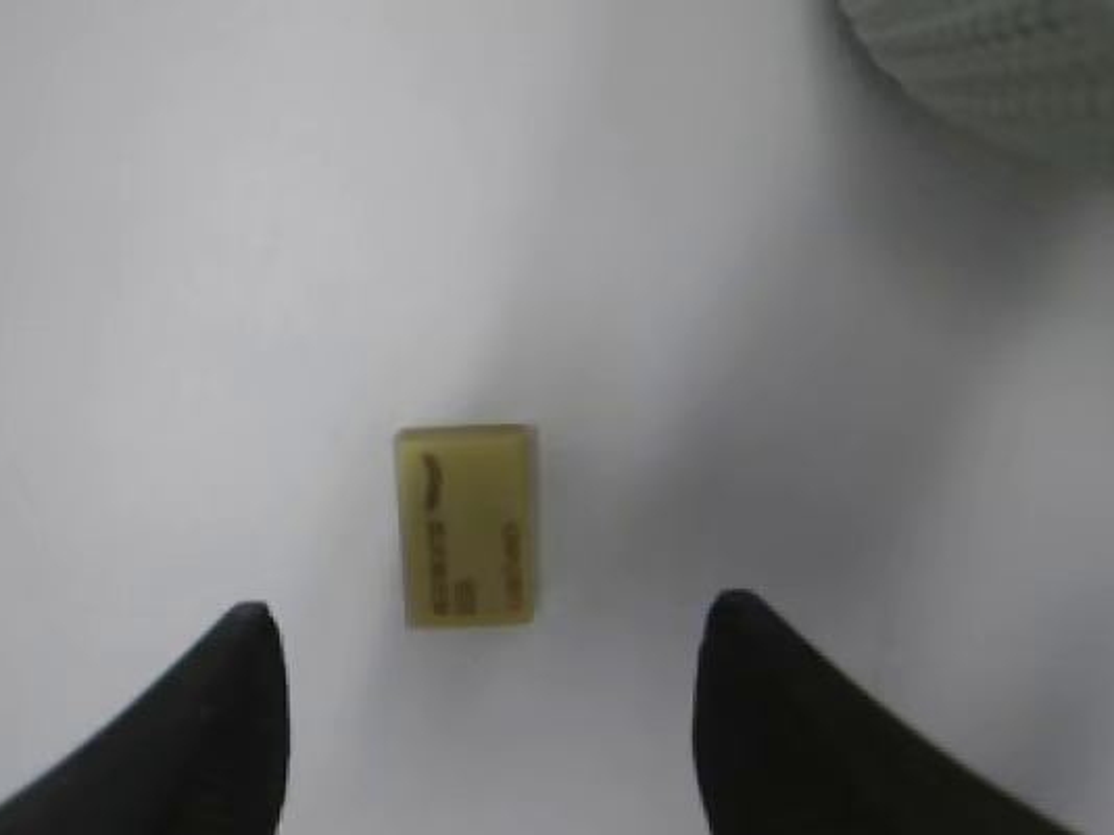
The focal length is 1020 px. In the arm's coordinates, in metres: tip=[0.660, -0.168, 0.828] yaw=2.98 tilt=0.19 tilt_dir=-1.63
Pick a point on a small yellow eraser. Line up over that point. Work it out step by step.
Small yellow eraser: at (466, 485)
Where the gripper would land: (495, 563)
Offset right in the picture: about -0.005 m
Offset up in the picture: about 0.013 m
Picture right, in the arm's axes = (cos(yaw), sin(yaw)) = (cos(2.98), sin(2.98)) = (-0.987, 0.161)
Picture up, in the arm's axes = (-sin(yaw), cos(yaw)) = (-0.161, -0.987)
Move = offset right * picture right + offset up * picture up = -0.005 * (-0.987, 0.161) + 0.013 * (-0.161, -0.987) = (0.003, -0.014) m
Goal = tip + move = (0.660, -0.168) + (0.003, -0.014) = (0.663, -0.182) m
Length of the move = sqrt(0.003^2 + (-0.014)^2) = 0.014 m
Lined up before the move (within 0.02 m)? 0.014 < 0.02, so yes
